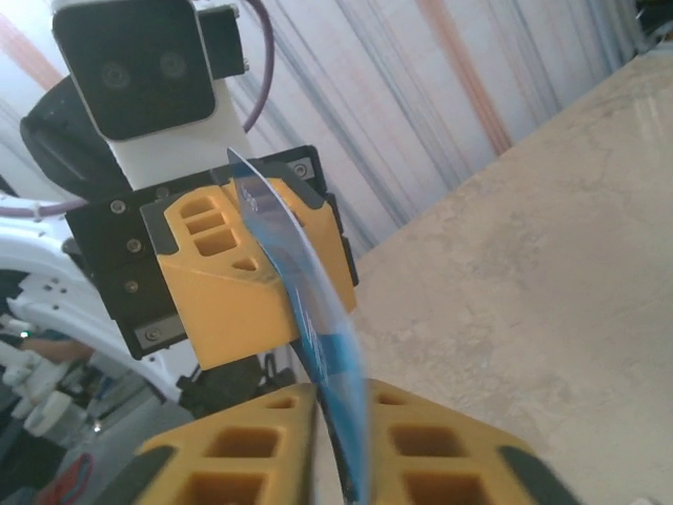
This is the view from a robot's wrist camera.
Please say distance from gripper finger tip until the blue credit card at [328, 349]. About 0.021m from the blue credit card at [328, 349].
